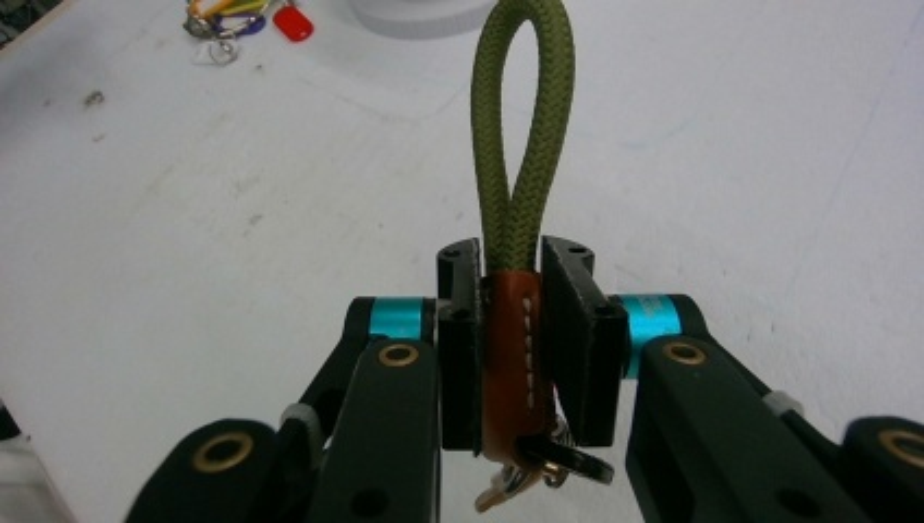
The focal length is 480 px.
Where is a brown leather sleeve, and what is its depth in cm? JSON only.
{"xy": [517, 404], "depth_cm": 9.4}
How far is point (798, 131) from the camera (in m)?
0.228
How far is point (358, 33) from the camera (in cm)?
34.7
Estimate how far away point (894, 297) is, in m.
0.186
